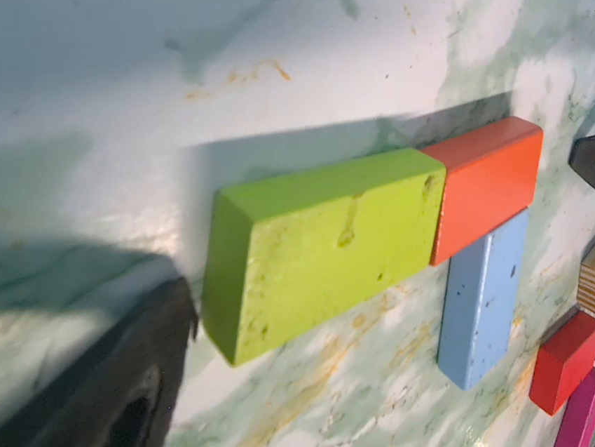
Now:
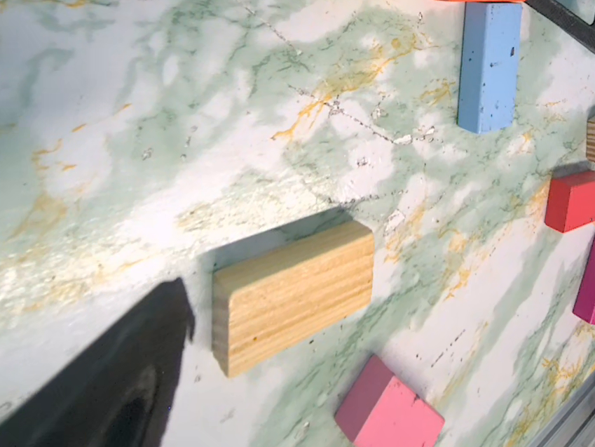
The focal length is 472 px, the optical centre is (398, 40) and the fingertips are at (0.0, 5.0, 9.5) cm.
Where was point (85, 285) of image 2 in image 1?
out of view
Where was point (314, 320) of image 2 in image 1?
out of view
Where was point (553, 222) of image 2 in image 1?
[538, 396]
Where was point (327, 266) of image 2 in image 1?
out of view
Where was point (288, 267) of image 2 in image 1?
out of view
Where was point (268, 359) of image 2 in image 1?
out of view
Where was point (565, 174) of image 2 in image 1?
[555, 331]
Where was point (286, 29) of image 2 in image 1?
[177, 413]
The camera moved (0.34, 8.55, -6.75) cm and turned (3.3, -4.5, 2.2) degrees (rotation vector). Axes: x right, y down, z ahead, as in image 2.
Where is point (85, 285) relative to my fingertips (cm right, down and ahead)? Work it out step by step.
Same point in image 1: out of view, so can't triangulate
Depth ≈ 13.5 cm
Right of the camera ≈ -9.0 cm
Down from the camera ≈ 6.6 cm
From the fingertips = (right, down, depth) - fingertips = (-9.0, 6.6, 13.5) - (0.0, 5.0, 9.5) = (-9.0, 1.6, 4.0) cm
Between the fingers? no
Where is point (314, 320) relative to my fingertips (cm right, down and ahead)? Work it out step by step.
Same point in image 1: out of view, so can't triangulate
Depth ≈ 17.6 cm
Right of the camera ≈ -3.2 cm
Down from the camera ≈ 9.8 cm
From the fingertips = (right, down, depth) - fingertips = (-3.2, 9.8, 17.6) - (0.0, 5.0, 9.5) = (-3.2, 4.8, 8.1) cm
Between the fingers? no
